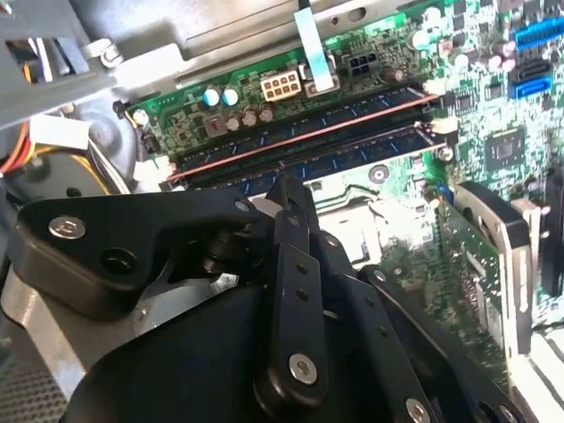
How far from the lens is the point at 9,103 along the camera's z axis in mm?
119

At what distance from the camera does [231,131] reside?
0.618ft

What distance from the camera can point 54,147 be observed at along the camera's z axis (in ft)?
0.620

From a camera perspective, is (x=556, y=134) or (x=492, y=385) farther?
(x=556, y=134)

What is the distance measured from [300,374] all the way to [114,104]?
18.0cm

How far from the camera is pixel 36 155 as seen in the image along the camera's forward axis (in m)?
0.185

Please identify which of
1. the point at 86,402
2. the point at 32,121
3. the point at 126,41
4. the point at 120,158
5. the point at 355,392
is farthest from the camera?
the point at 120,158

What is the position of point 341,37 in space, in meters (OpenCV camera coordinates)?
(0.030, -0.086, 0.174)

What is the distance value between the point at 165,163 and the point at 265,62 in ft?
0.267

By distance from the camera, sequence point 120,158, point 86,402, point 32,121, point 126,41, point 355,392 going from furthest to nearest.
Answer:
point 120,158 → point 126,41 → point 32,121 → point 355,392 → point 86,402

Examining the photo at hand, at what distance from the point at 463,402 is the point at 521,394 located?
0.712 feet

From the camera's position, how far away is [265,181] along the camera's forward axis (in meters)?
0.187

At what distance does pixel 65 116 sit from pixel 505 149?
0.241 metres

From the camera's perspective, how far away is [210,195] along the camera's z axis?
10.6 cm

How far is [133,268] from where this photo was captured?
6.9 centimetres

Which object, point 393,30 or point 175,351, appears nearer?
point 175,351

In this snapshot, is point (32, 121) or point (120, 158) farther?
point (120, 158)

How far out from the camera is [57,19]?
0.159 metres

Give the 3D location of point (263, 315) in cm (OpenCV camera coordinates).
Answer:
(-0.4, 2.3, 7.7)

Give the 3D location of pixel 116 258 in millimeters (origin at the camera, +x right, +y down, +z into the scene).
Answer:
(-33, 9, 70)

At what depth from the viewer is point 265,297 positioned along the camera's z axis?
0.083 metres

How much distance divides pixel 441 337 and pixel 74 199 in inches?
3.92

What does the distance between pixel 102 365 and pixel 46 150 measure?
0.583 ft
